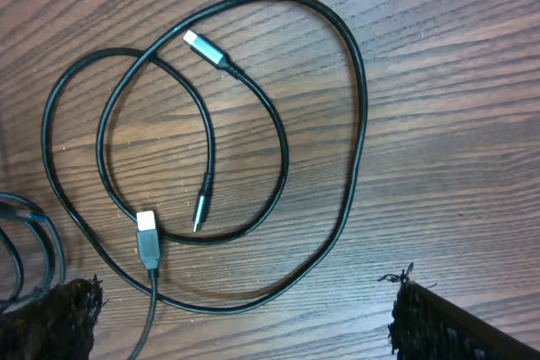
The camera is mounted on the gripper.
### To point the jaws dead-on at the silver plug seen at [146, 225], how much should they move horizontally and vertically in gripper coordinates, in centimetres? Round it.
8 to the left, then 6 down

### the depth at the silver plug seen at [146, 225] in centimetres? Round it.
24

